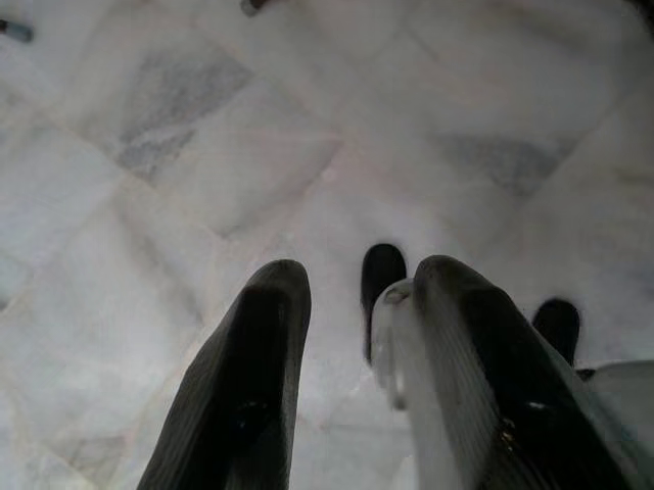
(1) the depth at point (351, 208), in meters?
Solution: 0.669m
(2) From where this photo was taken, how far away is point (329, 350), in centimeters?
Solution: 67.3cm
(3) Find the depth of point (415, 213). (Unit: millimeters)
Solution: 662mm
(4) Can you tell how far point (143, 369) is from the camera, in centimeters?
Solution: 69.8cm
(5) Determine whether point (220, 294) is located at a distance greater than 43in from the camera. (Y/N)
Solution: N
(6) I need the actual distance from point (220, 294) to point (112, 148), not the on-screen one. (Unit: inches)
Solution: 12.1in
